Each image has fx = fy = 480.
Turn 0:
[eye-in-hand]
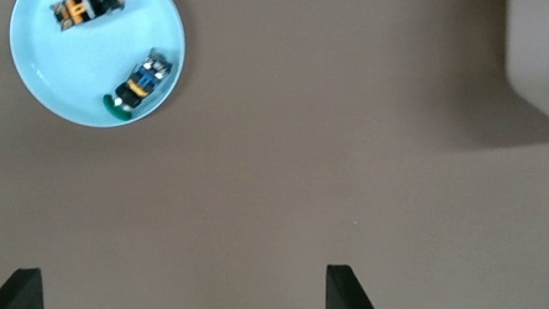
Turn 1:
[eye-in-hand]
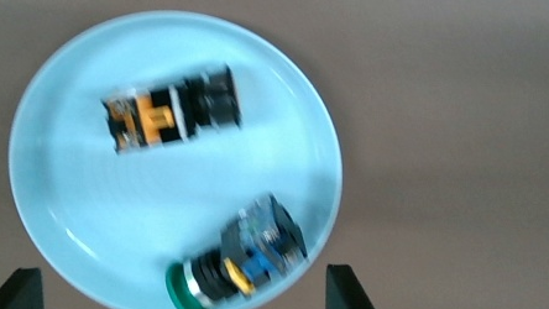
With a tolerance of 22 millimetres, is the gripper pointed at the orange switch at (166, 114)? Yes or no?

No

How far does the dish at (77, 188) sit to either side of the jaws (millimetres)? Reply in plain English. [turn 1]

75 millimetres left, approximately.

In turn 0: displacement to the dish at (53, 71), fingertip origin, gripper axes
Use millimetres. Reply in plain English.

Estimate: 173 millimetres left, 56 millimetres up and 375 millimetres forward.

